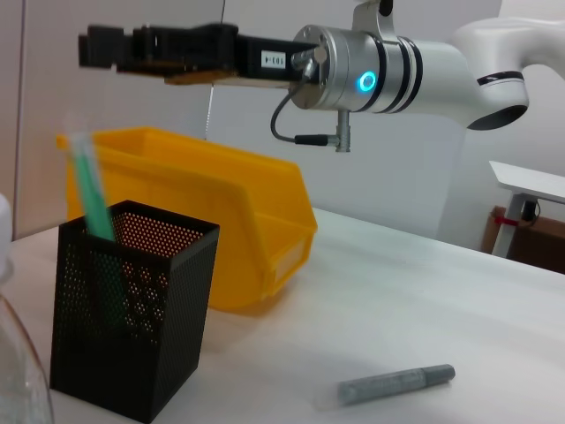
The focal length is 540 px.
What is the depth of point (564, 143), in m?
2.528
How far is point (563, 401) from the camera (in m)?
0.436
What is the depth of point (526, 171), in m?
2.302
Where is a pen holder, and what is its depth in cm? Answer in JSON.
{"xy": [132, 295], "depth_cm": 30.4}
